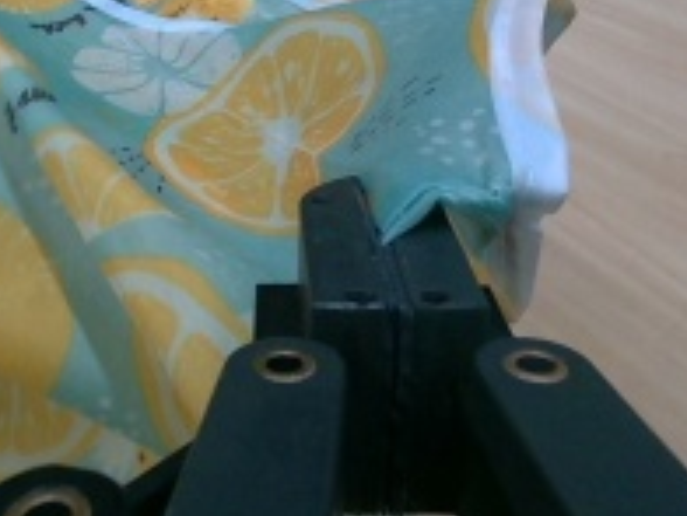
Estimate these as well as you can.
Is the surface at [401, 486] set back farther from the camera than the surface at [299, 61]? (yes/no)
Answer: no
Find the distance between the surface at [390, 159] and the camera. Tell me briefly.
Answer: Looks like 0.123 m.
In terms of distance to the camera, which is greater: the surface at [397, 454] or the surface at [632, 93]? Answer in a sentence.
Answer: It would be the surface at [632, 93].
What's the distance to the surface at [348, 135] from the camera position? Answer in a sentence.
Answer: The depth is 0.156 m.
